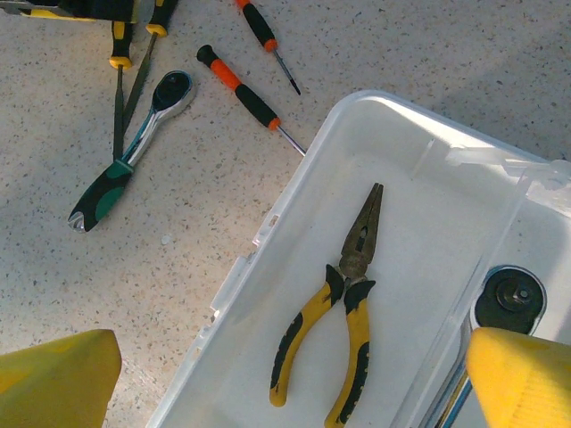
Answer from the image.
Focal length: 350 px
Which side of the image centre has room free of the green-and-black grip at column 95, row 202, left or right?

right

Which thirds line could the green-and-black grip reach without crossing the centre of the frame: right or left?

left

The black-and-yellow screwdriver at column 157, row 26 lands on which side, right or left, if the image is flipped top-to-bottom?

left

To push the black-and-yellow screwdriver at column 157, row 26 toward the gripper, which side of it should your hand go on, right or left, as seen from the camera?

left

